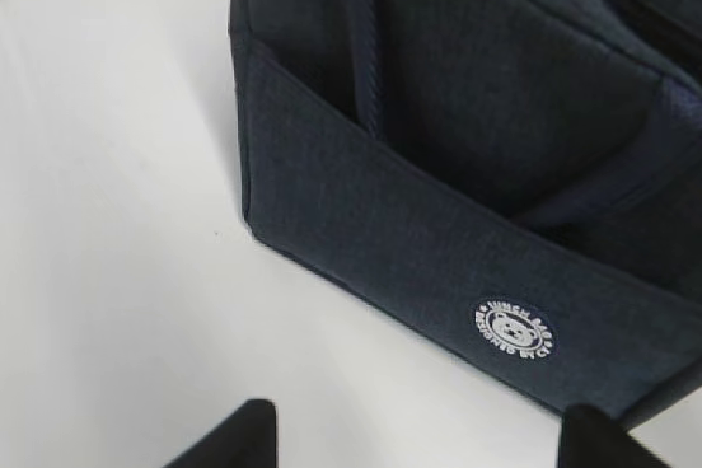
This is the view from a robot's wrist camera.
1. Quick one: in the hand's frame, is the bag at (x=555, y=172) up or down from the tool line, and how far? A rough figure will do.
0.03 meters up
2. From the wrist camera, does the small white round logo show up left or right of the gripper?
right
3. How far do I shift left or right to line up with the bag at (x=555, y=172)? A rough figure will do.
0.05 meters to the right
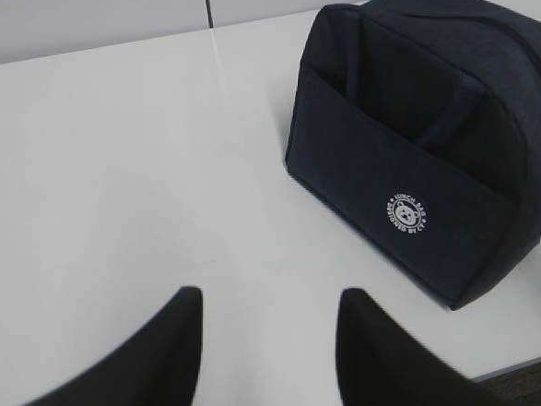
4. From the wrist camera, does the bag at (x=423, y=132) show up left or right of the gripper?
right
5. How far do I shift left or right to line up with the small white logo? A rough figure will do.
0.11 meters to the right
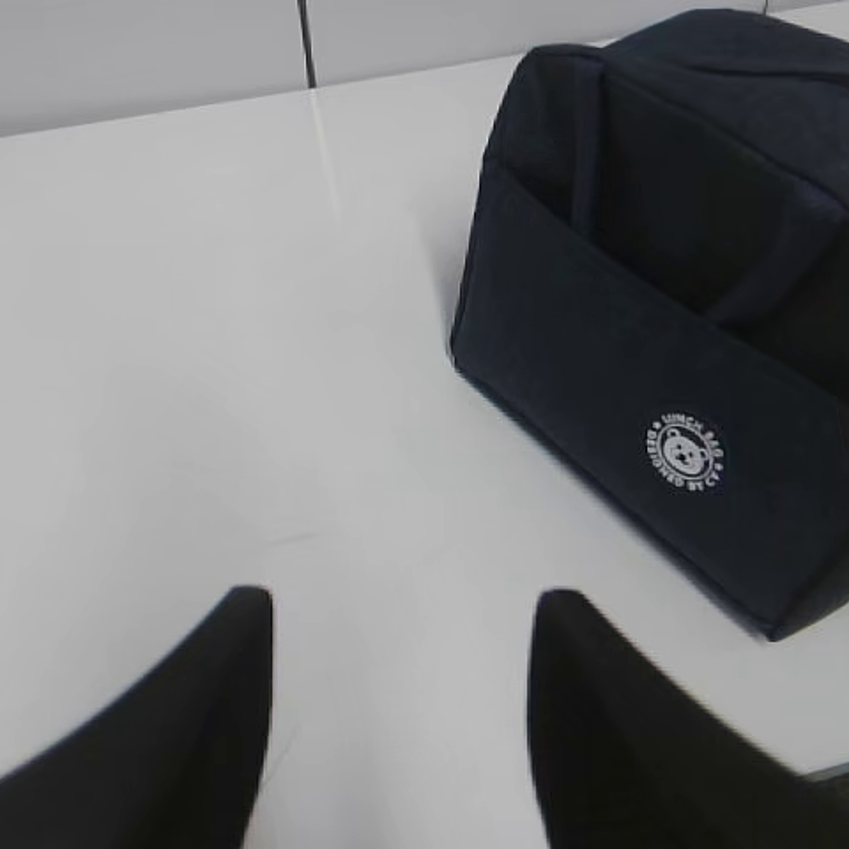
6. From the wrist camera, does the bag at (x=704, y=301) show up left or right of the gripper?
right
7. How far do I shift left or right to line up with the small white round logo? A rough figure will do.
0.12 meters to the right
